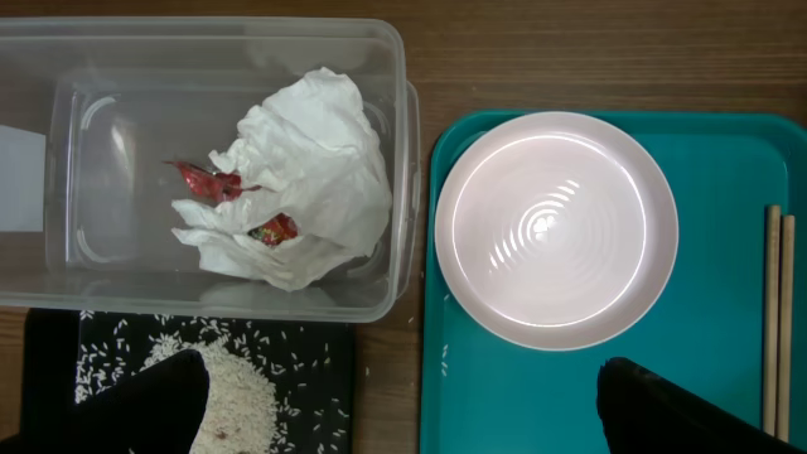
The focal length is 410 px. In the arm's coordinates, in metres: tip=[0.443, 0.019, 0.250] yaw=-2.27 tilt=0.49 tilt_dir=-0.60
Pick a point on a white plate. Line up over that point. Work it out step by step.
White plate: at (556, 221)
Spot straight below the gripper: (418, 278)
Gap right in the picture ≈ 0.111 m
Gap up in the picture ≈ 0.049 m
Picture right, in the arm's axes = (cos(yaw), sin(yaw)) = (cos(-2.27), sin(-2.27)) = (-0.644, -0.765)
Picture up, in the arm's axes = (-sin(yaw), cos(yaw)) = (0.765, -0.644)
Move = gap right * picture right + gap up * picture up = 0.111 * (-0.644, -0.765) + 0.049 * (0.765, -0.644) = (-0.034, -0.116) m
Target = tip + move = (0.443, 0.019) + (-0.034, -0.116) = (0.409, -0.097) m
Distance to move = sqrt((-0.034)^2 + (-0.116)^2) = 0.121 m
Lined up to begin with (within 0.02 m)? 0.121 >= 0.02, so no
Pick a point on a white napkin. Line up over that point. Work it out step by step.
White napkin: at (304, 153)
Spot straight below the gripper: (418, 278)
Gap right in the picture ≈ -0.091 m
Gap up in the picture ≈ 0.100 m
Picture right, in the arm's axes = (cos(yaw), sin(yaw)) = (cos(-2.27), sin(-2.27)) = (-0.644, -0.765)
Picture up, in the arm's axes = (-sin(yaw), cos(yaw)) = (0.765, -0.644)
Move = gap right * picture right + gap up * picture up = -0.091 * (-0.644, -0.765) + 0.100 * (0.765, -0.644) = (0.135, 0.005) m
Target = tip + move = (0.443, 0.019) + (0.135, 0.005) = (0.578, 0.024) m
Distance to move = sqrt(0.135^2 + 0.005^2) = 0.135 m
Lined up to begin with (within 0.02 m)? 0.135 >= 0.02, so no
